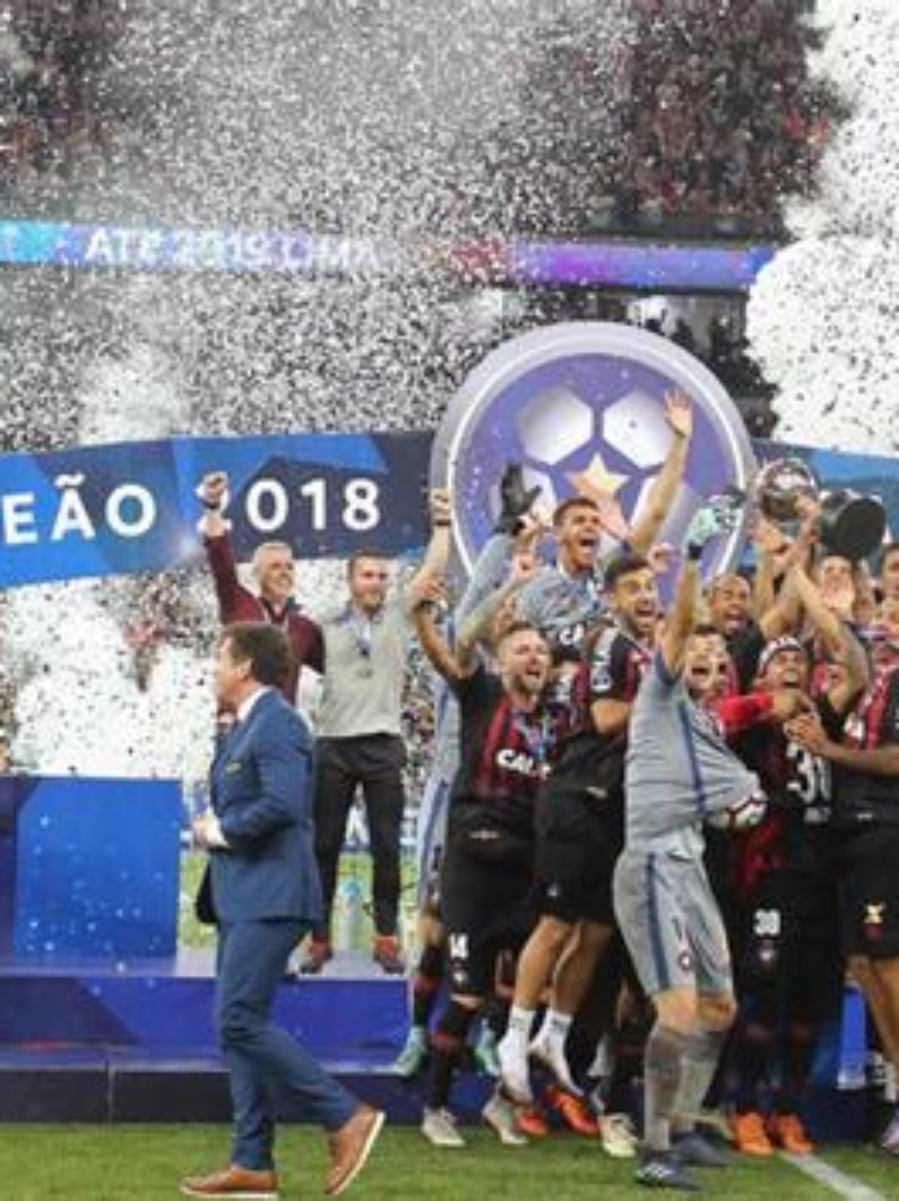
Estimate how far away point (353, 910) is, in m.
17.500
